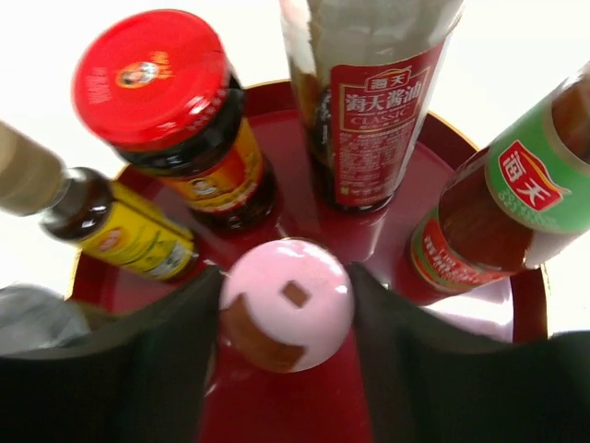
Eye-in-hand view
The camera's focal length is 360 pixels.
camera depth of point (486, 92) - 27.8 centimetres.
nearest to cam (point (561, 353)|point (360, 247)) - Point (561, 353).
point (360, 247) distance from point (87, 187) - 16.7 centimetres.
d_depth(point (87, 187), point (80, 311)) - 3.2 centimetres.
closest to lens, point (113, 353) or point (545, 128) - Point (113, 353).
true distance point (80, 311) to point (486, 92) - 30.0 centimetres.
